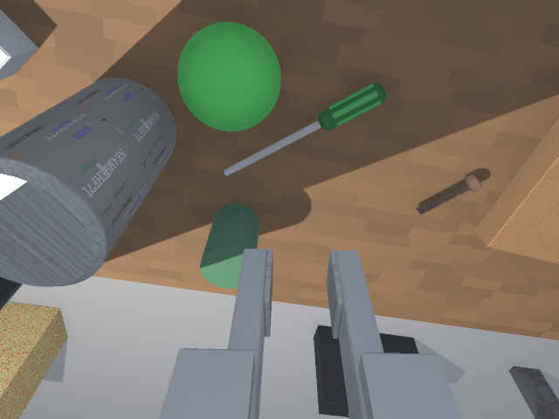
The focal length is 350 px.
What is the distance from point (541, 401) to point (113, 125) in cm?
223.0

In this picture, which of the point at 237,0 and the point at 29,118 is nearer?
the point at 237,0

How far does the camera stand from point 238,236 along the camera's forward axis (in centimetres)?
24.5

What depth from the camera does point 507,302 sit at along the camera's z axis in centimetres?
33.4

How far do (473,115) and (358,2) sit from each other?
10.6 cm

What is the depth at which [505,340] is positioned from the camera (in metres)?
1.71

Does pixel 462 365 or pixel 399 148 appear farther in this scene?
pixel 462 365

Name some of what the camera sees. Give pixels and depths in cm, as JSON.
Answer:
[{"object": "screwdriver", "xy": [326, 120], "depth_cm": 22.5}, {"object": "can", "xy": [79, 180], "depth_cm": 13.9}, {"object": "cylinder", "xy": [229, 244], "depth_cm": 23.6}, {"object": "bolt", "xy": [452, 193], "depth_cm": 26.0}, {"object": "ball", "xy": [229, 76], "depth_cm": 17.0}]

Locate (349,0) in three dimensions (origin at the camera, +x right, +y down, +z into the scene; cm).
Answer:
(4.0, -11.8, 19.9)

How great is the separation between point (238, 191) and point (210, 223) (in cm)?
3.9

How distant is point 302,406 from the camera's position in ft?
6.89

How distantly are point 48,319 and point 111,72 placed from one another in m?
1.75

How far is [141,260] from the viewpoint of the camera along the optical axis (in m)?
0.31

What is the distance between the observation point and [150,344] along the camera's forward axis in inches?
70.47

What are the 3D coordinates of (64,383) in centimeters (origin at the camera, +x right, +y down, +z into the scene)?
(-122.3, 99.0, 201.2)

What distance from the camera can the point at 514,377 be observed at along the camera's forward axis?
1.81 m

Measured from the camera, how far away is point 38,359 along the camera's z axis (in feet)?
5.01

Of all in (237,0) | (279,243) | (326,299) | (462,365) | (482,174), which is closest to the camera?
(237,0)
